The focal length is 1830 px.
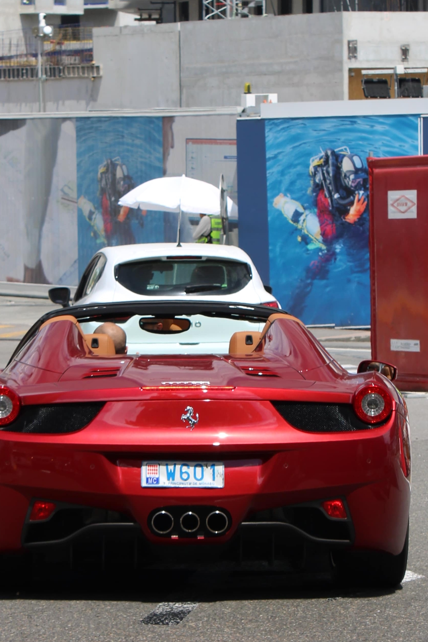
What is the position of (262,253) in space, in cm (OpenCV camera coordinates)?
(70, -97, 2671)

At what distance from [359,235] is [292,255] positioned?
111 centimetres

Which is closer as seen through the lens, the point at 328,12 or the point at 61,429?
the point at 61,429

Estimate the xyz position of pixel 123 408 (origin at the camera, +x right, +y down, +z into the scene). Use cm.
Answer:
(-36, 35, 734)

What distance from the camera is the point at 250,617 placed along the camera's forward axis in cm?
727

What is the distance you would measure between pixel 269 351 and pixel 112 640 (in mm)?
1893

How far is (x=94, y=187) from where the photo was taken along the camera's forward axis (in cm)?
3241

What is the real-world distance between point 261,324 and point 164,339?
2.41ft

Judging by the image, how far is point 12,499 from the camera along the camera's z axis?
7.30 meters

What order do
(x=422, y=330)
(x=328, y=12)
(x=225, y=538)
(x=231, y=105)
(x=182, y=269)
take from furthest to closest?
1. (x=328, y=12)
2. (x=231, y=105)
3. (x=422, y=330)
4. (x=182, y=269)
5. (x=225, y=538)

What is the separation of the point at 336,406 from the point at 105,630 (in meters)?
1.33

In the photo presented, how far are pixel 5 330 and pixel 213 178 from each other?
16.2ft

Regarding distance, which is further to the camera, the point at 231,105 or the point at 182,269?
the point at 231,105

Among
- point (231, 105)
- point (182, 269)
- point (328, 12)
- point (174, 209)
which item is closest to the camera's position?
point (182, 269)

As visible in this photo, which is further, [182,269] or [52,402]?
[182,269]

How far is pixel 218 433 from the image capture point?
7.20 m

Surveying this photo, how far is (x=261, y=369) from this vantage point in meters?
7.81

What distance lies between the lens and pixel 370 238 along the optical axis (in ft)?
61.2

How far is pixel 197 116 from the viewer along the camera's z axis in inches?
1221

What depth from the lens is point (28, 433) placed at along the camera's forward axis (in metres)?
7.36

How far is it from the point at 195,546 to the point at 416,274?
441 inches

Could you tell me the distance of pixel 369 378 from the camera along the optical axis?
772 cm

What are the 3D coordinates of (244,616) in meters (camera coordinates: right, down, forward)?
(0.12, 1.19, 7.29)
